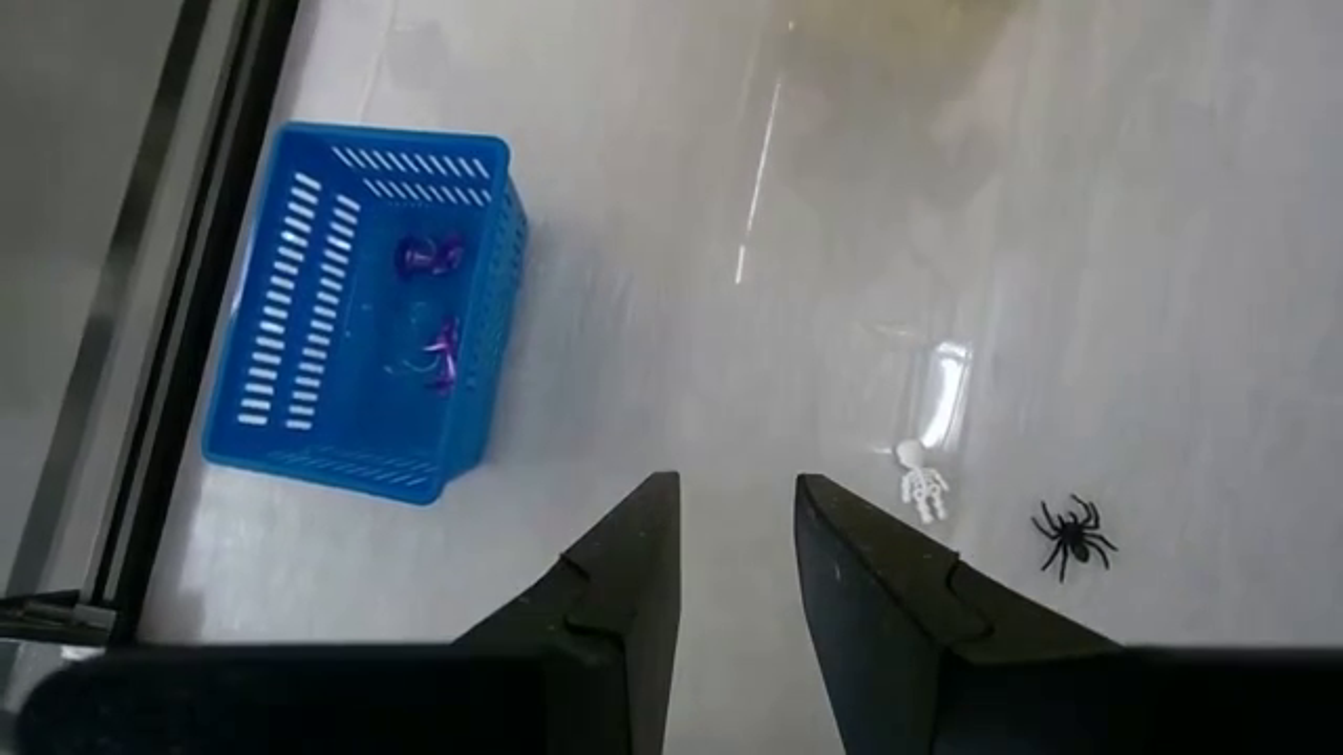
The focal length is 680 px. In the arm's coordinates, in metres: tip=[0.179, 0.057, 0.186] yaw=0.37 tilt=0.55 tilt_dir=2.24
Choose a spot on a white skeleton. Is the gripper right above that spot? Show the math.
White skeleton: pixel (926, 485)
Going straight down, the gripper lands at: (782, 503)
Error right in the picture ≈ 0.061 m
Error up in the picture ≈ 0.008 m
Picture right, in the arm's axes = (cos(yaw), sin(yaw)) = (cos(0.37), sin(0.37)) = (0.932, 0.362)
Picture up, in the arm's axes = (-sin(yaw), cos(yaw)) = (-0.362, 0.932)
Move = error right * picture right + error up * picture up = 0.061 * (0.932, 0.362) + 0.008 * (-0.362, 0.932) = (0.054, 0.030) m
Goal = tip + move = (0.179, 0.057) + (0.054, 0.030) = (0.233, 0.087) m
Length of the move = sqrt(0.054^2 + 0.030^2) = 0.062 m
Lined up (within 0.02 m)? 0.062 >= 0.02, so no
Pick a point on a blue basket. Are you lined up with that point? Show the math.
Blue basket: pixel (332, 416)
Going straight down, the gripper lands at: (782, 503)
Error right in the picture ≈ -0.216 m
Error up in the picture ≈ 0.042 m
Picture right, in the arm's axes = (cos(yaw), sin(yaw)) = (cos(0.37), sin(0.37)) = (0.932, 0.362)
Picture up, in the arm's axes = (-sin(yaw), cos(yaw)) = (-0.362, 0.932)
Move = error right * picture right + error up * picture up = -0.216 * (0.932, 0.362) + 0.042 * (-0.362, 0.932) = (-0.217, -0.039) m
Goal = tip + move = (0.179, 0.057) + (-0.217, -0.039) = (-0.038, 0.018) m
Length of the move = sqrt((-0.217)^2 + (-0.039)^2) = 0.220 m
Lined up (within 0.02 m)? 0.220 >= 0.02, so no
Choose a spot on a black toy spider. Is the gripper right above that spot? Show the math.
Black toy spider: pixel (1075, 533)
Going straight down, the gripper lands at: (782, 503)
Error right in the picture ≈ 0.117 m
Error up in the picture ≈ -0.012 m
Picture right, in the arm's axes = (cos(yaw), sin(yaw)) = (cos(0.37), sin(0.37)) = (0.932, 0.362)
Picture up, in the arm's axes = (-sin(yaw), cos(yaw)) = (-0.362, 0.932)
Move = error right * picture right + error up * picture up = 0.117 * (0.932, 0.362) + (-0.012) * (-0.362, 0.932) = (0.113, 0.031) m
Goal = tip + move = (0.179, 0.057) + (0.113, 0.031) = (0.292, 0.088) m
Length of the move = sqrt(0.113^2 + 0.031^2) = 0.117 m
Lined up (within 0.02 m)? 0.117 >= 0.02, so no
